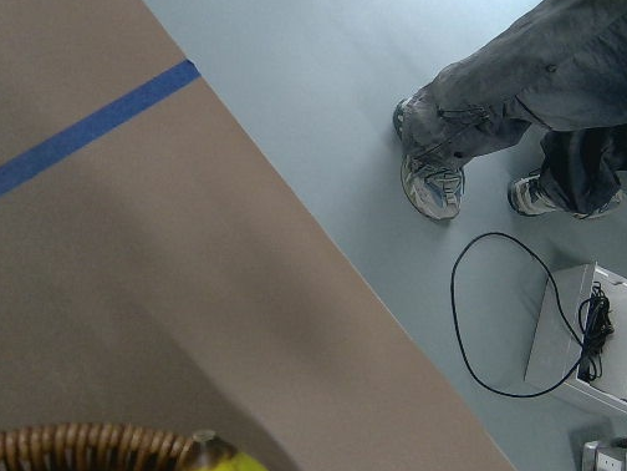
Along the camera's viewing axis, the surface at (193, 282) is 23.5 cm out.
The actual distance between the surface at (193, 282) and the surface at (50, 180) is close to 6.9 cm.
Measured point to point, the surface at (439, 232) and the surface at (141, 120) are 107.2 cm apart.
